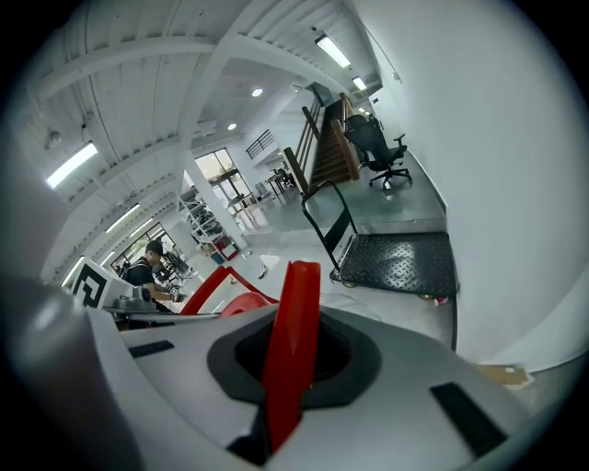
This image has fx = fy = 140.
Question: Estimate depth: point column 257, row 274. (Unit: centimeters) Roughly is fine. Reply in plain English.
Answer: From where the picture was taken, point column 257, row 274 is about 201 centimeters away.

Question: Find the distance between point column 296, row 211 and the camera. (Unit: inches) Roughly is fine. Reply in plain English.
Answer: The estimated depth of point column 296, row 211 from the camera is 109 inches.

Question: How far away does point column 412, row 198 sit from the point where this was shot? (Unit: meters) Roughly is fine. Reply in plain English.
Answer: Along the camera's viewing axis, point column 412, row 198 is 1.23 meters out.

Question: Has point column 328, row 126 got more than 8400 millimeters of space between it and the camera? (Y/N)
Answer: N

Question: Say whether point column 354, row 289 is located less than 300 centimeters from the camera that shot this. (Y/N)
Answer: Y

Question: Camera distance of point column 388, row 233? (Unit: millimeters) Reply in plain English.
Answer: The depth of point column 388, row 233 is 1185 millimeters.

